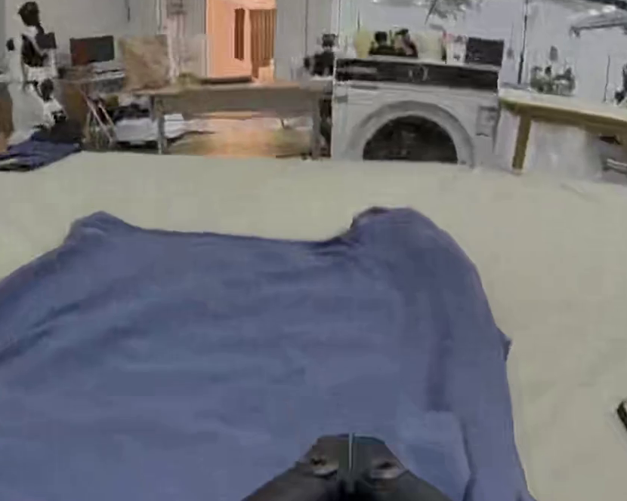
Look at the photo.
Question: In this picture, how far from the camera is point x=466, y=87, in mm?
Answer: approx. 1335 mm

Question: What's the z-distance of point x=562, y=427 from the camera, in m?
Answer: approx. 0.293 m

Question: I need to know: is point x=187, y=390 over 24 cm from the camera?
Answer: yes

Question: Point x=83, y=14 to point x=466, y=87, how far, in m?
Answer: approx. 5.590 m

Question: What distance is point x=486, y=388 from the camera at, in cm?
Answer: approx. 32.0 cm

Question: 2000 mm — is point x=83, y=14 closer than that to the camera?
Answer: no

